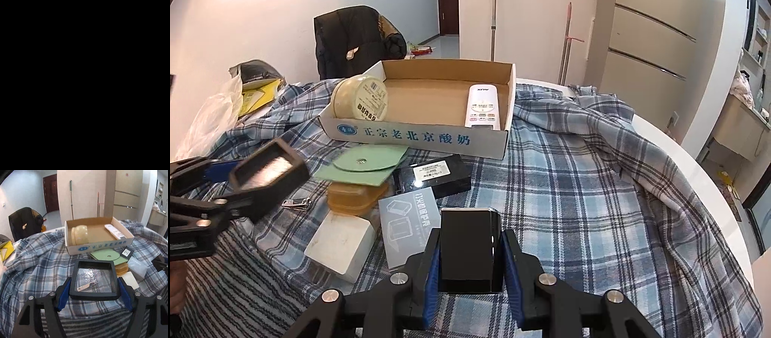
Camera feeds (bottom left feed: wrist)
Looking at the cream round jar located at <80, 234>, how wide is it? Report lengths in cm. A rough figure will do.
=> Approx. 5 centimetres
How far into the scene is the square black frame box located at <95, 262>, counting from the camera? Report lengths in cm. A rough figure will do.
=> Approx. 14 centimetres
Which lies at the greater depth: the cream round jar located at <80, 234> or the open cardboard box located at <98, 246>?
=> The open cardboard box
